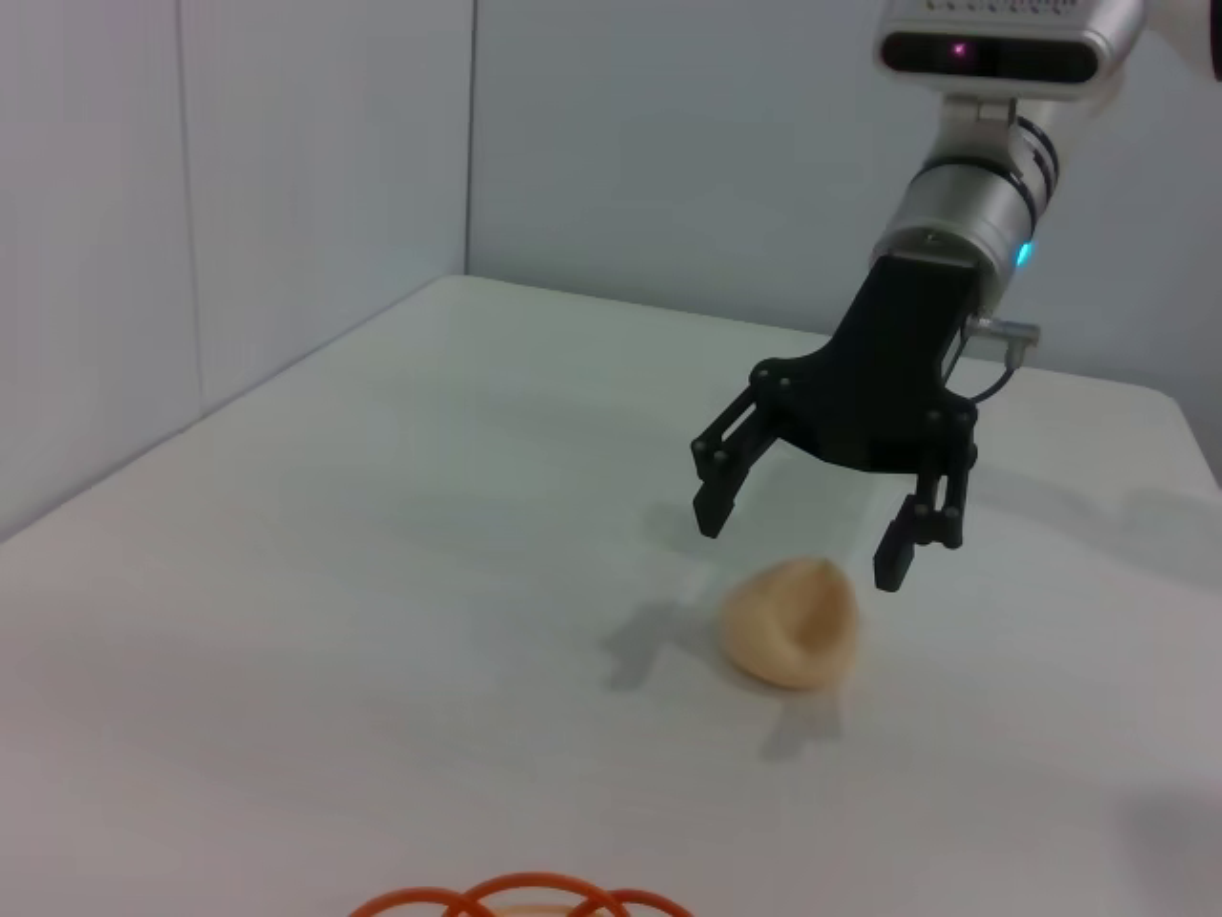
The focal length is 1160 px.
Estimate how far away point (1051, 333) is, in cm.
87.4
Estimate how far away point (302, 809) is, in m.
0.402
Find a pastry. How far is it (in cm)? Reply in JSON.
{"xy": [787, 619], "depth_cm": 48.2}
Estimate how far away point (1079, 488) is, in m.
0.702
